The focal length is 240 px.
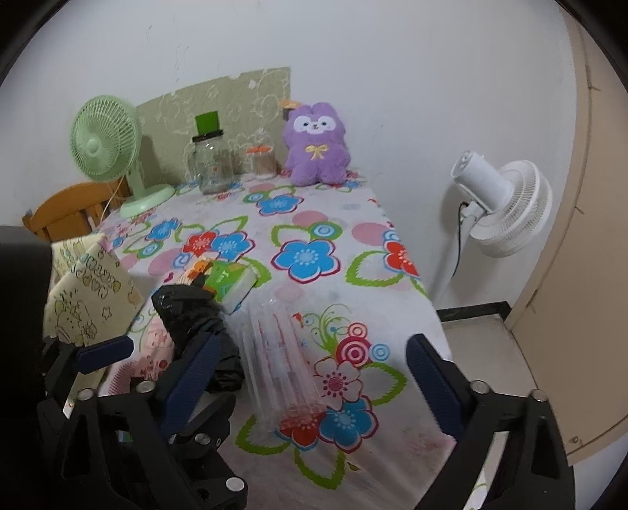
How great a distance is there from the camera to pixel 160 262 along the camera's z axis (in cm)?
30.1

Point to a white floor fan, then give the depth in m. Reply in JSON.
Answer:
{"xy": [499, 204], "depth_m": 0.444}

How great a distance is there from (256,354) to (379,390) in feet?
0.320

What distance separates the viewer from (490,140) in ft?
1.685

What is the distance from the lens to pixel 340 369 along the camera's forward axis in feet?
0.569

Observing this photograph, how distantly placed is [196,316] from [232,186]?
422 millimetres

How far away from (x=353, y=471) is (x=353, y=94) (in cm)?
67.8

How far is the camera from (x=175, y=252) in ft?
1.047

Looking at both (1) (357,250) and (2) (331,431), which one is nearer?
(2) (331,431)

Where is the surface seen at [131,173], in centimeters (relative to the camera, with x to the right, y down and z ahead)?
(-46.4, -24.7, 45.9)

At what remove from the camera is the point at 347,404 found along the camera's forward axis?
0.494ft

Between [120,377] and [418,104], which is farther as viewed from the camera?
[418,104]

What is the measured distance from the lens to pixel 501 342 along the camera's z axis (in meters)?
0.907

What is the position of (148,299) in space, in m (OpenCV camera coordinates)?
(-0.196, 0.037, 0.242)

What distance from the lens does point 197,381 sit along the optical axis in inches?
3.24

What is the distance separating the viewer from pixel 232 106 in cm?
49.4

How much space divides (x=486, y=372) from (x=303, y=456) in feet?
3.630

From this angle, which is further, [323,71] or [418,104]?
[418,104]

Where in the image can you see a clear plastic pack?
(283, 360)
